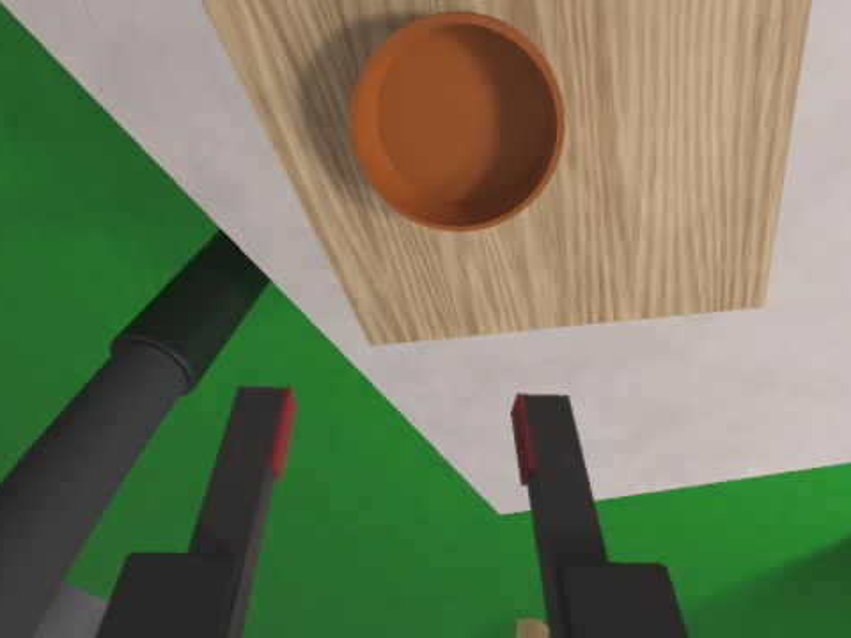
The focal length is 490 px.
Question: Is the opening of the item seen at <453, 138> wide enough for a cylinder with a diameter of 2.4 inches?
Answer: Yes.

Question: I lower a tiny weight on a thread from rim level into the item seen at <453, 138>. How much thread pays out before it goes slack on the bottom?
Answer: 0.9 inches.

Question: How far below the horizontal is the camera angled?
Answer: 48 deg.

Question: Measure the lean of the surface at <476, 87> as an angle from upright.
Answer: 90 deg.

